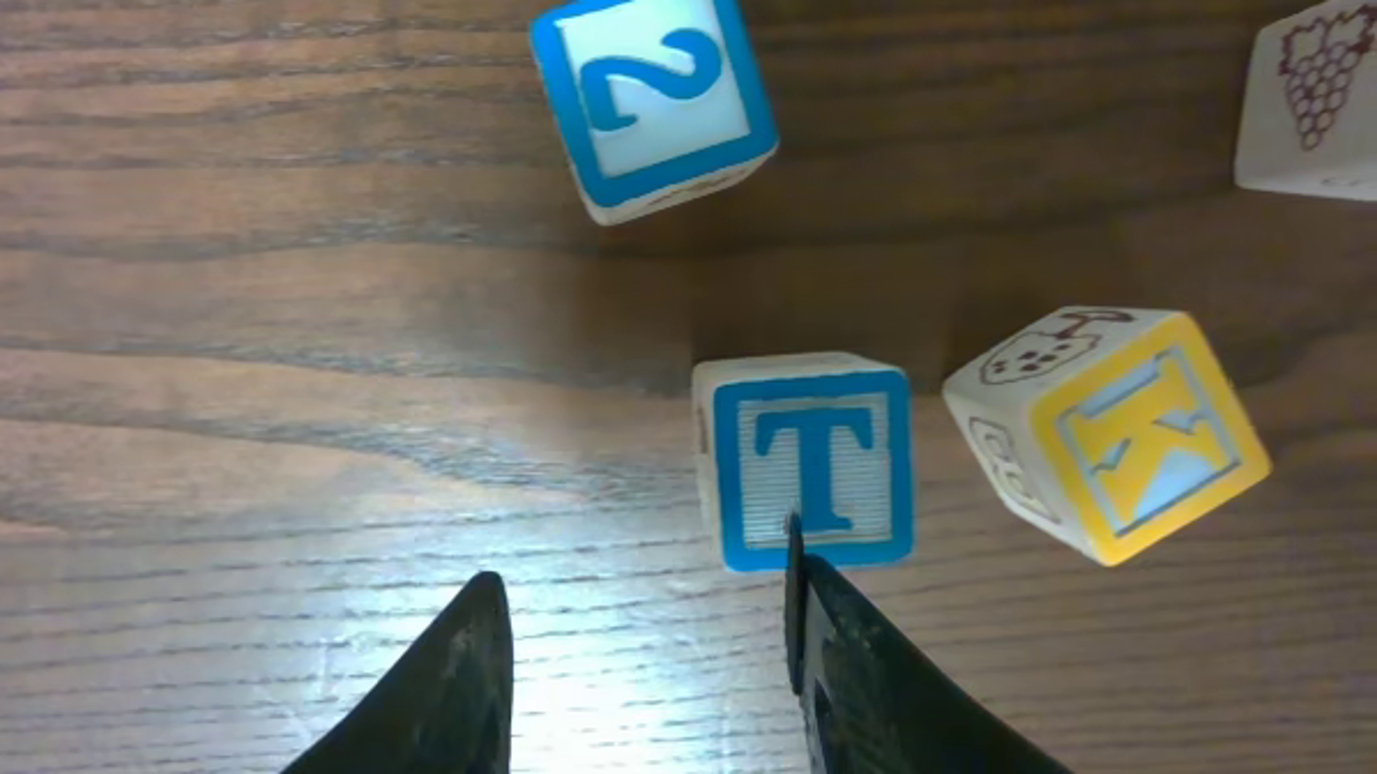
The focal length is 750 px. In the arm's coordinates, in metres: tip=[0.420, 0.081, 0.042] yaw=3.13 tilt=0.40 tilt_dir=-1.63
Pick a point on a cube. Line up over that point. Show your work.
Cube: at (648, 67)
Spot straight below the gripper: (628, 527)
Gap right in the picture ≈ 0.002 m
Gap up in the picture ≈ 0.076 m
Picture right, in the arm's axes = (cos(yaw), sin(yaw)) = (cos(3.13), sin(3.13)) = (-1.000, 0.012)
Picture up, in the arm's axes = (-sin(yaw), cos(yaw)) = (-0.012, -1.000)
Move = gap right × picture right + gap up × picture up = 0.002 × (-1.000, 0.012) + 0.076 × (-0.012, -1.000) = (-0.003, -0.076) m
New position = tip + move = (0.420, 0.081) + (-0.003, -0.076) = (0.417, 0.005) m
Length of the move = √((-0.003)² + (-0.076)²) = 0.076 m
Lined up to begin with (within 0.02 m)? 0.076 ≥ 0.02, so no
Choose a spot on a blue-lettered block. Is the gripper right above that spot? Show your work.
Blue-lettered block: at (807, 413)
Spot straight below the gripper: (628, 527)
Gap right in the picture ≈ 0.027 m
Gap up in the picture ≈ 0.025 m
Picture right, in the arm's axes = (cos(yaw), sin(yaw)) = (cos(3.13), sin(3.13)) = (-1.000, 0.012)
Picture up, in the arm's axes = (-sin(yaw), cos(yaw)) = (-0.012, -1.000)
Move = gap right × picture right + gap up × picture up = 0.027 × (-1.000, 0.012) + 0.025 × (-0.012, -1.000) = (-0.027, -0.025) m
New position = tip + move = (0.420, 0.081) + (-0.027, -0.025) = (0.393, 0.056) m
Length of the move = √((-0.027)² + (-0.025)²) = 0.037 m
Lined up (within 0.02 m)? 0.037 ≥ 0.02, so no
